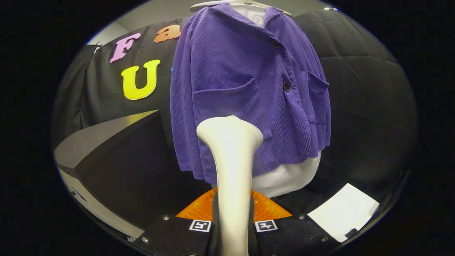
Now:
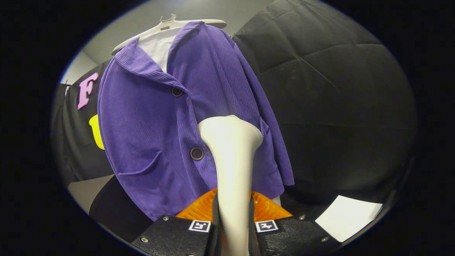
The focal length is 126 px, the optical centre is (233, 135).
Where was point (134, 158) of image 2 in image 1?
[223, 79]
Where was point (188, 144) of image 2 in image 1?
[283, 77]
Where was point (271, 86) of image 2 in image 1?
hidden
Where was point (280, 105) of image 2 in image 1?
hidden
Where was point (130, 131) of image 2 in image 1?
[228, 57]
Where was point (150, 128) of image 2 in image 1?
[249, 60]
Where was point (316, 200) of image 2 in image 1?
[326, 185]
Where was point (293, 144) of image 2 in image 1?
hidden
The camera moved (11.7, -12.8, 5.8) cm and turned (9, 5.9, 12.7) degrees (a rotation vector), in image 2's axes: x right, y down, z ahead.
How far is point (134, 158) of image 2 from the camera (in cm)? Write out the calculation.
Same point in image 1: (223, 79)
Lens distortion: too large to triangulate
Depth: about 17.6 cm
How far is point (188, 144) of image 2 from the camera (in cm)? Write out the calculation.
Same point in image 1: (283, 77)
Lens distortion: too large to triangulate
Depth: about 18.4 cm
